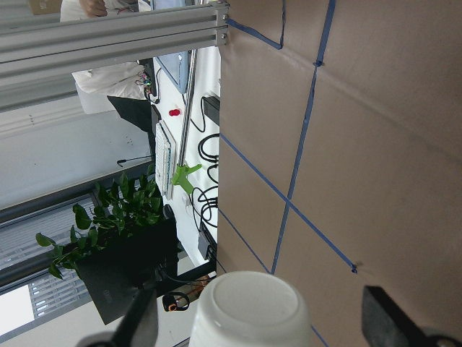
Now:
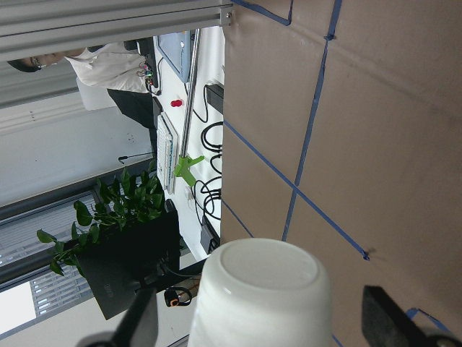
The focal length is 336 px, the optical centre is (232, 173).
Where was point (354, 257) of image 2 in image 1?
[343, 270]
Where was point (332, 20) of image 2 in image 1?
[320, 48]
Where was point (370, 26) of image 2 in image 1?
[355, 56]
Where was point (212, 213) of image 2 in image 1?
[209, 221]
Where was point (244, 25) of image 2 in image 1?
[239, 46]
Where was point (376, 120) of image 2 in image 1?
[361, 143]
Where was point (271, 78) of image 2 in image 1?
[264, 97]
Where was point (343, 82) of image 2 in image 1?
[331, 105]
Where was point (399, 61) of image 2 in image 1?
[382, 90]
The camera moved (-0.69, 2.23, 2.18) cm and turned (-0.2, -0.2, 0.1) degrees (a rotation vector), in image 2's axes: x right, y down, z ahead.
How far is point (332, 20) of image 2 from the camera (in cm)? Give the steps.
Match in image 1: (320, 48)
Lens distortion: small
Without the rotation = (320, 48) rotated by (0.2, 0.2, -0.1) degrees = (321, 46)
Shift in y = 46 - 20 = 26 px
Pixels from centre = 46 - 173 = -127 px
Depth = (focal length · move down - pixels from centre · move ahead) / shift = (336 · 2.23 - (-127) · 2.18) / 26 = (749.28 - (-276.86)) / 26 = 1026.14 / 26 = 39.5 cm
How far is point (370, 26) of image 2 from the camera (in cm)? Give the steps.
Match in image 1: (355, 56)
Lens distortion: small
Without the rotation = (355, 56) rotated by (0.2, 0.2, -0.1) degrees = (356, 54)
Shift in y = 54 - 26 = 28 px
Pixels from centre = 54 - 173 = -119 px
Depth = (focal length · move down - pixels from centre · move ahead) / shift = (336 · 2.23 - (-119) · 2.18) / 28 = (749.28 - (-259.42)) / 28 = 1008.7 / 28 = 36.0 cm
